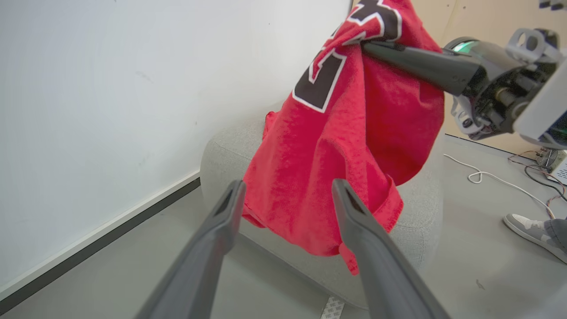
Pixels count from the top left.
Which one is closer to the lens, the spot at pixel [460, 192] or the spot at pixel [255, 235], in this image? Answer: spot at pixel [255, 235]
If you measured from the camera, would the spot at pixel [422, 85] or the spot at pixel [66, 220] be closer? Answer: spot at pixel [422, 85]
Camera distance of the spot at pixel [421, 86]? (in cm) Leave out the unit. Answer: 16.7
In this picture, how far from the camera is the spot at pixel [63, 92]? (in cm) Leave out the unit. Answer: 42.4
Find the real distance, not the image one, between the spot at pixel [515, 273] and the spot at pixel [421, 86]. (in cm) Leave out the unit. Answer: 88.0
